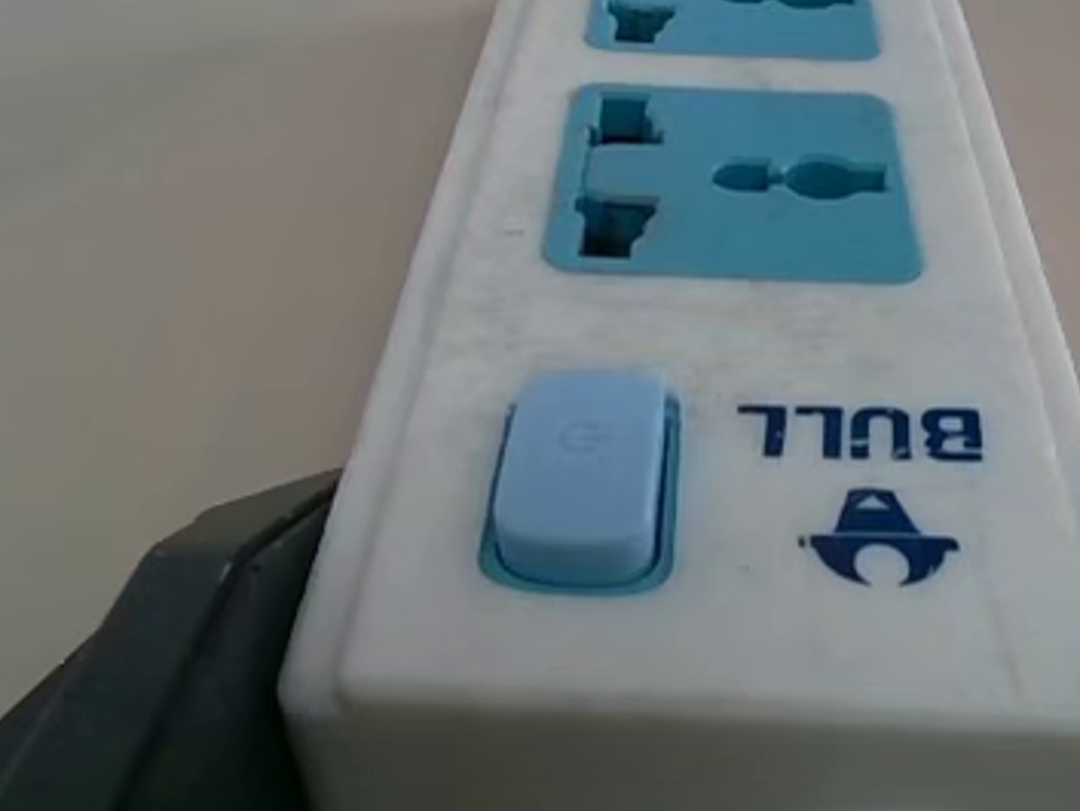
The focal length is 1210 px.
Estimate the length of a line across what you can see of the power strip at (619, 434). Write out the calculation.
Physical size: about 5.8 cm
Opposite edges: (331, 518), (1054, 309)
Size in the image = sqrt((1054 - 331)^2 + (518 - 309)^2) = 753 px
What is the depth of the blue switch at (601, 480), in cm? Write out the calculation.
Physical size: about 1.1 cm
Opposite edges: (498, 474), (666, 484)
Size in the image = sqrt((666 - 498)^2 + (484 - 474)^2) = 168 px
Depth = focal length * physical size / size in the image = 1210 * 1.1 / 168 = 7.9 cm
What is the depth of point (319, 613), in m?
0.075
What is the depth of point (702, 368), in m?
0.091
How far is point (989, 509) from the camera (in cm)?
8.0
